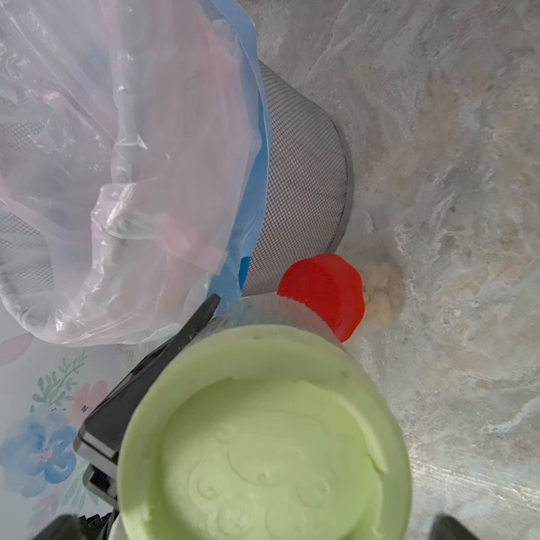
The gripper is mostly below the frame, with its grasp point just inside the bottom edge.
Q1. on the wrist cam picture how far up or down is the pale green round screw lid at x=267, y=484 from where the fingers aim
Measure in centimeters.
A1. Up by 1 centimeter.

Q2. find the forward offset of the red lid at x=322, y=282 from the fingertips along the approach axis
[A] 21 centimeters
[B] 15 centimeters
[C] 30 centimeters
[D] 42 centimeters
A2. [A]

Q3. Can you see if the red lid at x=322, y=282 is left of the fingertips?
[A] Yes
[B] No
A3. [B]

